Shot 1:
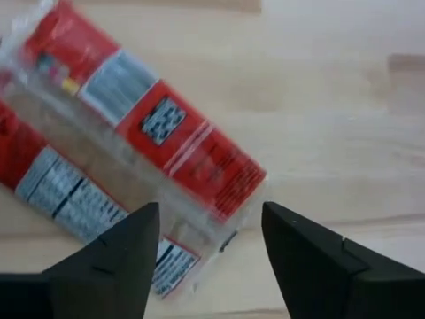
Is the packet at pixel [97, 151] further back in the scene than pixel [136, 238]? Yes
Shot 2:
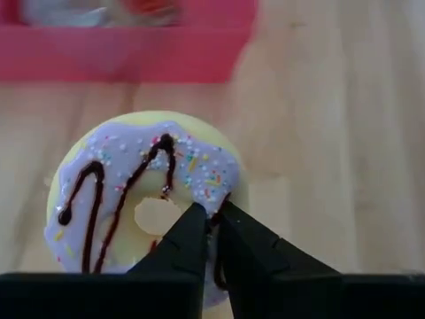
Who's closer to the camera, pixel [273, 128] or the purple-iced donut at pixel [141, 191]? The purple-iced donut at pixel [141, 191]
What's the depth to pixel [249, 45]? Roughly 10.5 inches
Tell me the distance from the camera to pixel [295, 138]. Roughly 9.3 inches
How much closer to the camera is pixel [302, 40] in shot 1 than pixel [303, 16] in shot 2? 3.4 inches
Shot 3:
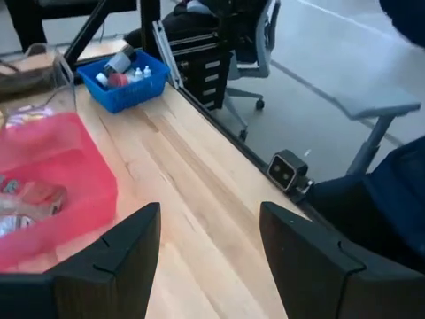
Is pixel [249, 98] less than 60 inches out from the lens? No
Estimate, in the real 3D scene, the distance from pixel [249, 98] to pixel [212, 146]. Roughly 68.0 inches
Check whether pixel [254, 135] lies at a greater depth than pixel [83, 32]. Yes
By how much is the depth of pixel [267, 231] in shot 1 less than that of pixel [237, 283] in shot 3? 9.2 inches
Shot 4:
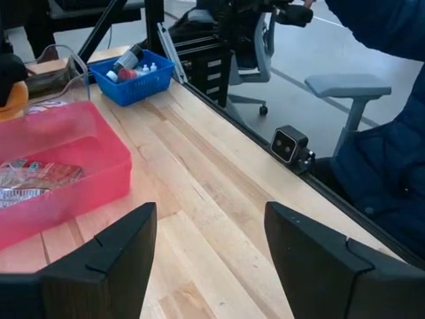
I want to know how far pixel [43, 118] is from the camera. Roughly 17.1 inches
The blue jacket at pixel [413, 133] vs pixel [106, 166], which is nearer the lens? Pixel [106, 166]
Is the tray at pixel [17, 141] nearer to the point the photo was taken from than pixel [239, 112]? Yes
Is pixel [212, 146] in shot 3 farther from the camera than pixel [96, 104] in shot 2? Yes
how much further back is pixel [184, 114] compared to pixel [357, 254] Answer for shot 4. Roughly 19.5 inches
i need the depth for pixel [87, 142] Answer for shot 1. Roughly 5.9 inches
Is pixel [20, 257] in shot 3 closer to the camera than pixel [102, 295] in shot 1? No
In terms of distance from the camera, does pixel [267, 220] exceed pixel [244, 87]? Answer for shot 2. No
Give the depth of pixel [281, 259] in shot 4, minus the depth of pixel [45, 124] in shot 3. -12.4 inches
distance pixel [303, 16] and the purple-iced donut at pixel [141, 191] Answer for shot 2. Roughly 10.4 inches
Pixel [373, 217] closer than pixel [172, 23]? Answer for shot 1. No
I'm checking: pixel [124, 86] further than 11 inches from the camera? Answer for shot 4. Yes
